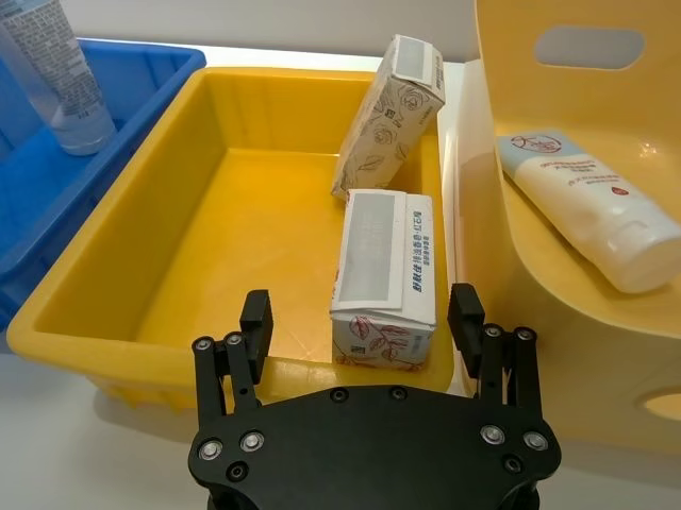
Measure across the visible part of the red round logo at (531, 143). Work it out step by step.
Actual span: about 3.7 cm
Endpoints: (513, 143), (561, 143)
Apparent span = 561 - 513 = 48 px
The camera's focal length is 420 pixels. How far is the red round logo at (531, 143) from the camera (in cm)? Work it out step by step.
Depth = focal length * actual span / apparent span = 420 * 3.7 / 48 = 32.4 cm
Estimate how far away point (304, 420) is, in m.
0.111
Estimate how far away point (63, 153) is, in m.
0.341
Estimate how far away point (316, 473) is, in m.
0.098
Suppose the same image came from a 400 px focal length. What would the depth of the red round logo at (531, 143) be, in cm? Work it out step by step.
Depth = focal length * actual span / apparent span = 400 * 3.7 / 48 = 30.8 cm
